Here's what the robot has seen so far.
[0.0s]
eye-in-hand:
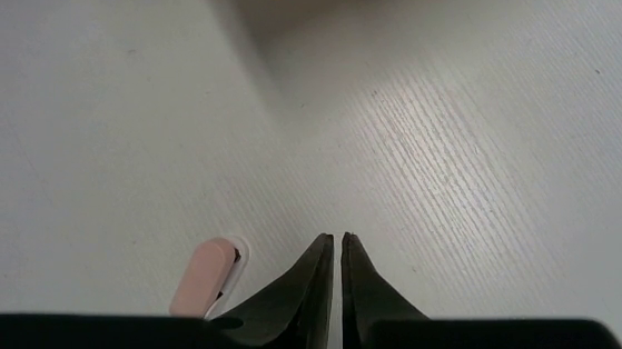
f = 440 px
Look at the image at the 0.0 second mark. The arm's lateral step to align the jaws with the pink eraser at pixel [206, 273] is 0.09 m to the left.
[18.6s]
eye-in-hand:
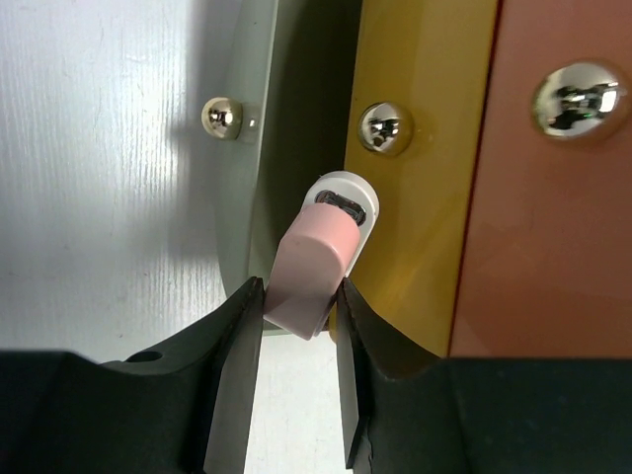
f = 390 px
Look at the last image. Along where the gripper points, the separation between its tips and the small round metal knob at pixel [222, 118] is 0.09 m.
